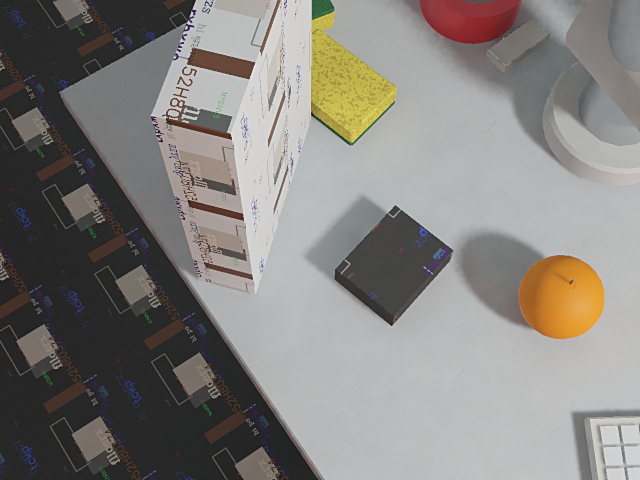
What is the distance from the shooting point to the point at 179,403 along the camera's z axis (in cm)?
161.4

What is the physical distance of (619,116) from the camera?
94.1 centimetres

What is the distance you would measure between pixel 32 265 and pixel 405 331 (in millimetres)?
959

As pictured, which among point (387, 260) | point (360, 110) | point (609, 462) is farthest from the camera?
point (360, 110)

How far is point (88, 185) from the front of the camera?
1767mm

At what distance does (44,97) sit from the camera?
1837 millimetres

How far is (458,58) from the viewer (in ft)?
3.50

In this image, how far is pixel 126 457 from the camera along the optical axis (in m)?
1.58

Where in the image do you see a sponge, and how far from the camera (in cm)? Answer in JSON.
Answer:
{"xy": [346, 90], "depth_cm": 101.3}

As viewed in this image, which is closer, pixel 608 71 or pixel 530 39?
pixel 608 71

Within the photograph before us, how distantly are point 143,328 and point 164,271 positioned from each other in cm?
10.7

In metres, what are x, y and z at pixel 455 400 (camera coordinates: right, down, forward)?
(0.127, 0.150, 0.919)

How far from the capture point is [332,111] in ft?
3.29

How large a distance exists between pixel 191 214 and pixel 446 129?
1.110 ft

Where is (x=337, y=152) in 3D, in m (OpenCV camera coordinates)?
(0.018, -0.091, 1.020)

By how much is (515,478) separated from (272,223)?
327 millimetres

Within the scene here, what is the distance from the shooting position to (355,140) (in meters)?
1.02

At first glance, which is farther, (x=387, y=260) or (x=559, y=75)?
(x=559, y=75)
